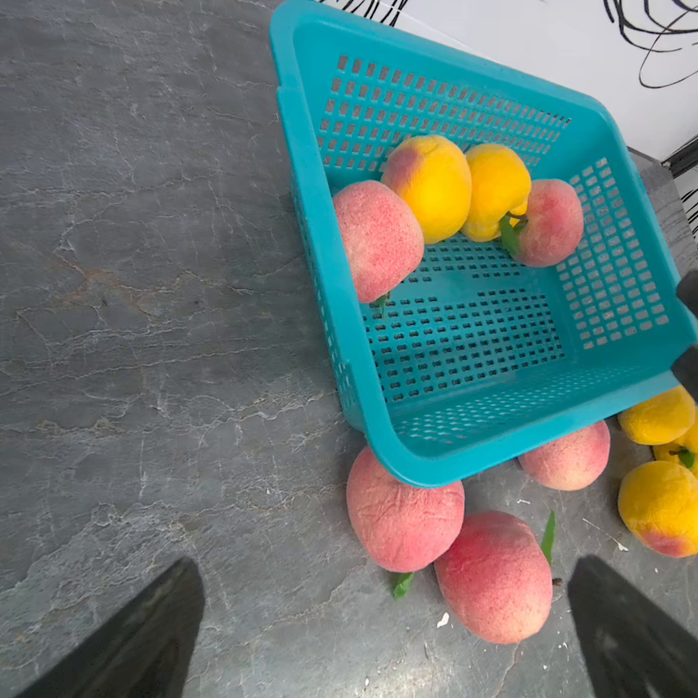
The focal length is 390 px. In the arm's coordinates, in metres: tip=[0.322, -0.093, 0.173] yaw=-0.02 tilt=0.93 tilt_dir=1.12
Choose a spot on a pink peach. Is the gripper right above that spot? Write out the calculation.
Pink peach: pixel (406, 519)
Where the gripper would land: (248, 532)
Gap right in the image ~ 0.072 m
Gap up in the image ~ 0.007 m
Image right, in the arm's axes = (cos(yaw), sin(yaw)) = (cos(-0.02), sin(-0.02)) = (1.000, -0.020)
Image up, in the arm's axes = (-sin(yaw), cos(yaw)) = (0.020, 1.000)
Move = gap right * image right + gap up * image up = 0.072 * (1.000, -0.020) + 0.007 * (0.020, 1.000) = (0.072, 0.006) m
Target = tip + move = (0.322, -0.093) + (0.072, 0.006) = (0.394, -0.087) m
Distance to move = sqrt(0.072**2 + 0.006**2) = 0.072 m
Lined up (within 0.02 m)? 0.072 >= 0.02, so no
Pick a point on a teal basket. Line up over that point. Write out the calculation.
Teal basket: pixel (502, 352)
Where the gripper would land: (248, 532)
Gap right in the image ~ 0.217 m
Gap up in the image ~ 0.142 m
Image right, in the arm's axes = (cos(yaw), sin(yaw)) = (cos(-0.02), sin(-0.02)) = (1.000, -0.020)
Image up, in the arm's axes = (-sin(yaw), cos(yaw)) = (0.020, 1.000)
Move = gap right * image right + gap up * image up = 0.217 * (1.000, -0.020) + 0.142 * (0.020, 1.000) = (0.220, 0.138) m
Target = tip + move = (0.322, -0.093) + (0.220, 0.138) = (0.542, 0.045) m
Distance to move = sqrt(0.220**2 + 0.138**2) = 0.260 m
Lined up before the move (within 0.02 m)? 0.260 >= 0.02, so no
